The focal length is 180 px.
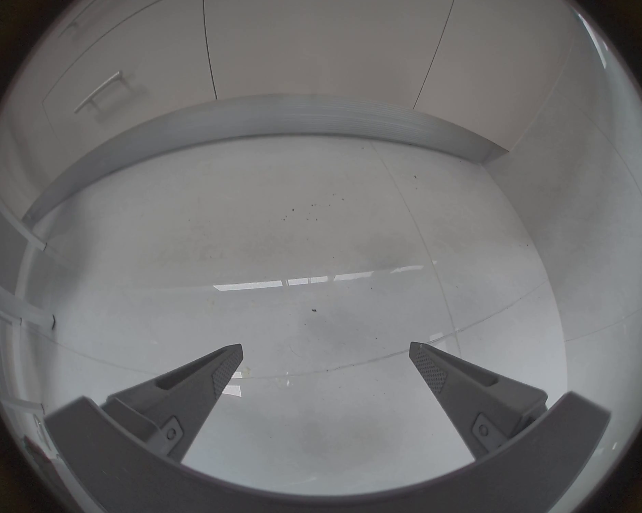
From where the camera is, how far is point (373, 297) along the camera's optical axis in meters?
0.21

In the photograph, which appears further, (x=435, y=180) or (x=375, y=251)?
(x=435, y=180)

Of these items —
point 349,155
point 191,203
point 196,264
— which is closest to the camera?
point 196,264

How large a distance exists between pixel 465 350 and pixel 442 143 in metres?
0.54

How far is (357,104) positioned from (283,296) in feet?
1.28

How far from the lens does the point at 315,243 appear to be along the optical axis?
233mm

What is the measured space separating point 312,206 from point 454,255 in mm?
251

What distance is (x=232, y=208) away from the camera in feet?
0.81

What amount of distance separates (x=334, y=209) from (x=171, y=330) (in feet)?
0.90

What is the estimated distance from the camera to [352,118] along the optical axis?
34.0cm

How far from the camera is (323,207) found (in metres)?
0.26

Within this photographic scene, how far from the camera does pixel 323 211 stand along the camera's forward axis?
260 millimetres

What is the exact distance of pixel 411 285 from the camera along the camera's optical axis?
22.0cm

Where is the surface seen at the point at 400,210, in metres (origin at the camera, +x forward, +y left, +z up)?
(0.281, -0.135, 0.078)

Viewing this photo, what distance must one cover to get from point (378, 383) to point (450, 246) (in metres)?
0.25

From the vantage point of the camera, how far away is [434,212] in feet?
0.97

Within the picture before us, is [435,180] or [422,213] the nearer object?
[422,213]

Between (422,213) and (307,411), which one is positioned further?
(422,213)

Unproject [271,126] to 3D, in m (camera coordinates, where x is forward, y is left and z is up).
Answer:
(0.335, 0.112, 0.292)

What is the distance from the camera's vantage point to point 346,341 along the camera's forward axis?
7.14 inches

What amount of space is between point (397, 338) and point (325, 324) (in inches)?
3.46

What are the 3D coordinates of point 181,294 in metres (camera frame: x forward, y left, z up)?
(0.181, 0.172, -0.046)

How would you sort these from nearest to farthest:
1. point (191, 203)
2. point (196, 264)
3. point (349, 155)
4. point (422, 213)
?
point (196, 264)
point (191, 203)
point (422, 213)
point (349, 155)
